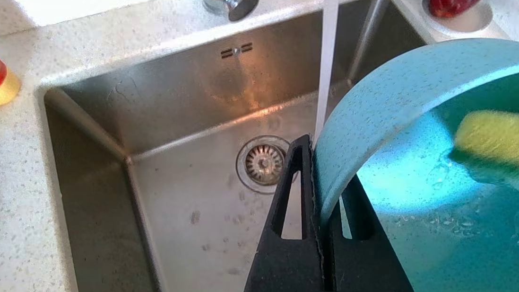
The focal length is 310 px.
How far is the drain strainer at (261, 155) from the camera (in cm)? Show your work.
True size ≈ 11.5 cm
Edge pixels: (253, 190), (267, 135)
Apparent size = √((267 − 253)² + (190 − 135)²) = 57 px
Distance from the camera = focal length × true size / apparent size = 310 × 11.5 / 57 = 62.5 cm
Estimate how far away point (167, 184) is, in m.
0.575
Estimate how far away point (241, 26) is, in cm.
44.2
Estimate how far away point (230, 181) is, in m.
0.580
